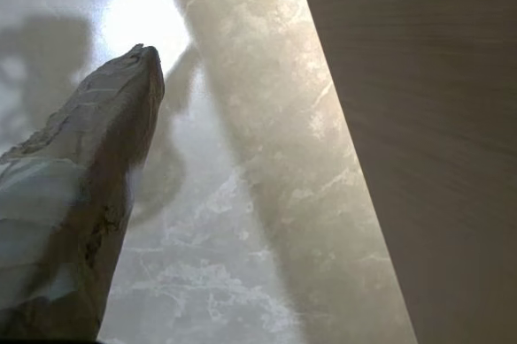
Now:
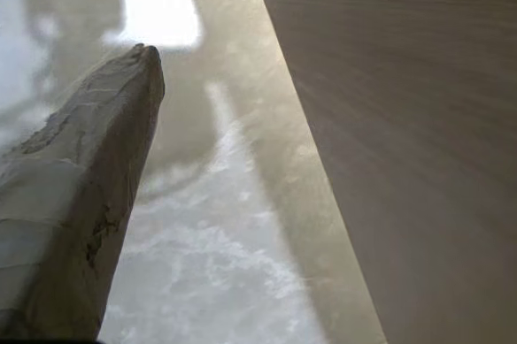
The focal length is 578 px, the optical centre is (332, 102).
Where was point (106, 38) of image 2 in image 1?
hidden
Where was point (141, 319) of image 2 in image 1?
out of view
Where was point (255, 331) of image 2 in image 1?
out of view
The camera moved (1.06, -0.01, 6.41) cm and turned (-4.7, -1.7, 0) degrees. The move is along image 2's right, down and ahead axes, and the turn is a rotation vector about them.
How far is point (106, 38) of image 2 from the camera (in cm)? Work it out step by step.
In image 1: hidden, so can't triangulate
Depth by eye ≈ 52.4 cm
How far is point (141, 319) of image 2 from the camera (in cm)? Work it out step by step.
In image 1: out of view, so can't triangulate
Depth by eye ≈ 58.1 cm
